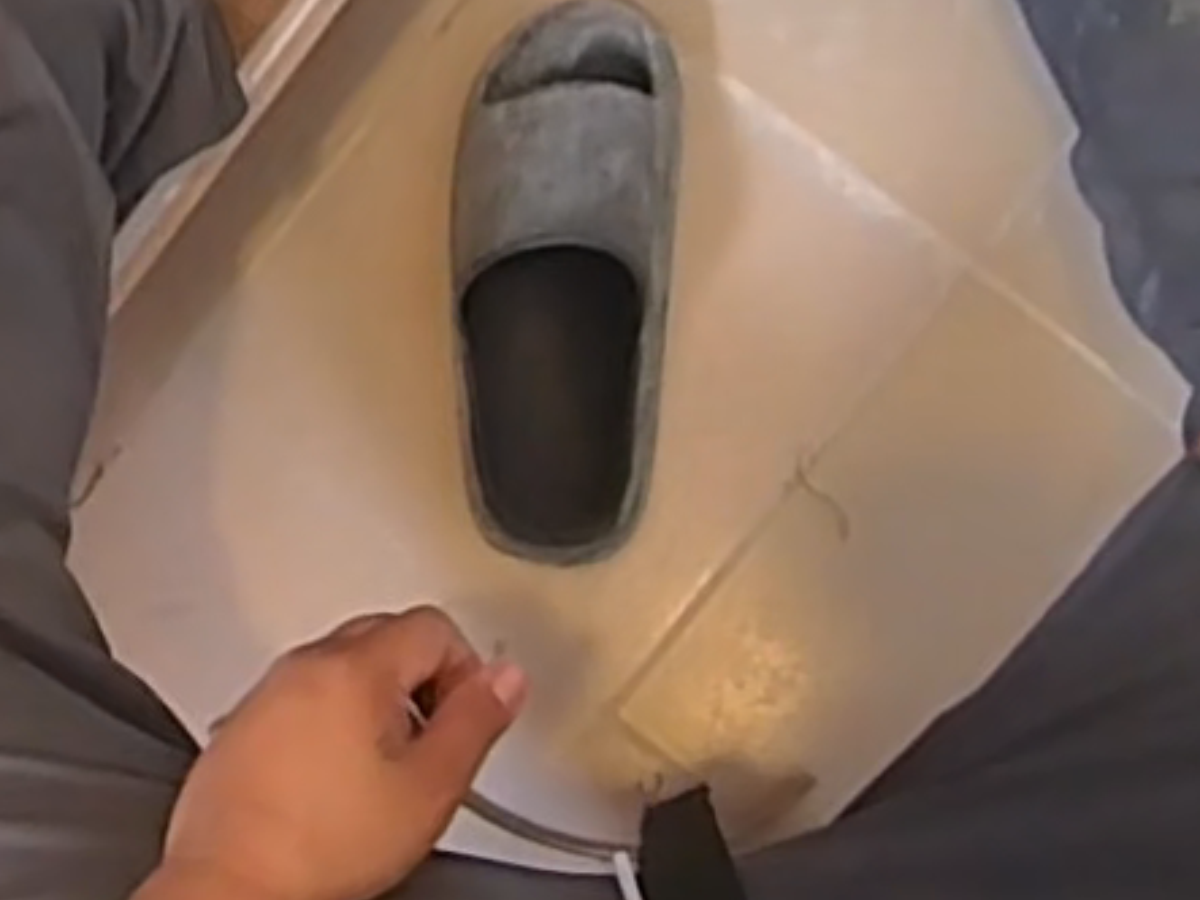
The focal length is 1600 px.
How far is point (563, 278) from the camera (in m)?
0.778
